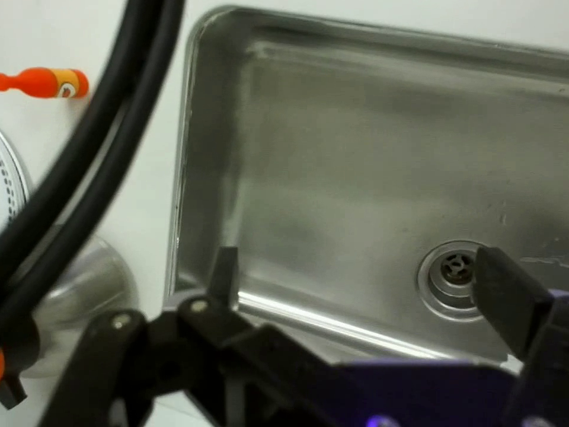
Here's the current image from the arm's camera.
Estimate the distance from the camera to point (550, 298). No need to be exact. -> Maybe 0.13m.
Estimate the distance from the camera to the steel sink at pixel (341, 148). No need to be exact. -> Maybe 0.59m.
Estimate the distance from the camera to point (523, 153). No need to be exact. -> Maybe 0.53m.
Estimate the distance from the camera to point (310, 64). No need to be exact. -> Maybe 0.55m.
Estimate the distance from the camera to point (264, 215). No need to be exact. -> Maybe 0.64m.
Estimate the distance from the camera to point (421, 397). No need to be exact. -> Maybe 0.09m.
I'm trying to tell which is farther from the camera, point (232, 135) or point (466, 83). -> That's point (232, 135).
